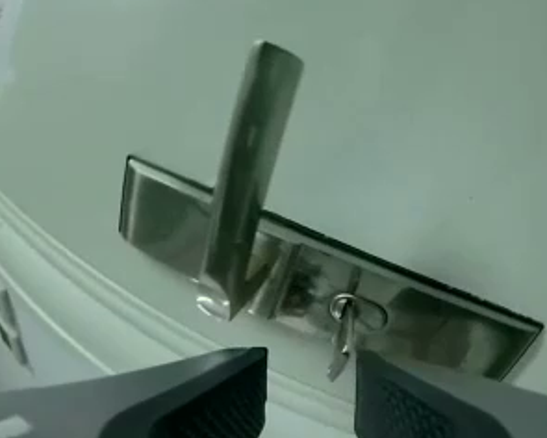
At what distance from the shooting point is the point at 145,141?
191 millimetres

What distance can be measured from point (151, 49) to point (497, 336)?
0.298 meters

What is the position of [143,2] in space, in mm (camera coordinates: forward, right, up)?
(164, -97, 153)

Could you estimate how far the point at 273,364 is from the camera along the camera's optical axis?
0.202m

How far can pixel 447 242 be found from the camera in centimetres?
13.7

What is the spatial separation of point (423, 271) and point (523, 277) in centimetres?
6.2

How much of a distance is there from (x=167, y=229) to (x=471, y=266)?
0.643 feet

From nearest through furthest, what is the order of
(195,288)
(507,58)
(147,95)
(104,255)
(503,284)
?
(507,58)
(503,284)
(147,95)
(195,288)
(104,255)

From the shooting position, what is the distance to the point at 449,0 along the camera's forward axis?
10.3cm

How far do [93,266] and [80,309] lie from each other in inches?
2.34

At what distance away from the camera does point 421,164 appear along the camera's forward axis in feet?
0.433

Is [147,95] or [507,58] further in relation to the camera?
[147,95]

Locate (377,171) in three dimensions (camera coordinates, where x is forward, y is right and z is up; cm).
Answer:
(14.2, 5.5, 2.6)

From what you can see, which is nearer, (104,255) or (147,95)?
(147,95)

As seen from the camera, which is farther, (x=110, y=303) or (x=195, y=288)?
(x=110, y=303)

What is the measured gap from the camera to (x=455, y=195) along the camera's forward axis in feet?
0.424

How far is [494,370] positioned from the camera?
0.461 ft

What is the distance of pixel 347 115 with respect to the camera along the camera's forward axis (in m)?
0.139

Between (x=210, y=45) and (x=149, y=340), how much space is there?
24.5 cm

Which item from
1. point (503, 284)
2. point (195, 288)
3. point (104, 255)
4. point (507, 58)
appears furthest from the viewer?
point (104, 255)

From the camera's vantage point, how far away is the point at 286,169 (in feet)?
0.518

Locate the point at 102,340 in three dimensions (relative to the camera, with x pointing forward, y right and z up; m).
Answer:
(0.260, -0.179, -0.125)

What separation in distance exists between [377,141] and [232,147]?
78 millimetres
